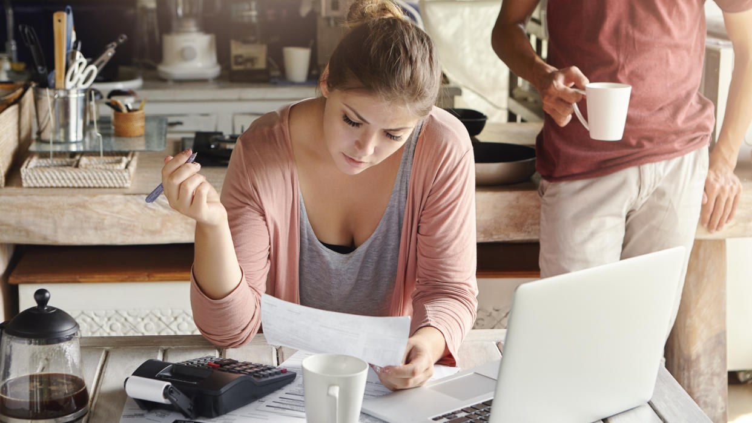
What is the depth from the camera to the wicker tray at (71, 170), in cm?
425.7
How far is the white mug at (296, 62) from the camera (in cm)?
614.8
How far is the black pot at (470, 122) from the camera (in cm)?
434.3
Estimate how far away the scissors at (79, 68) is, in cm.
432.3
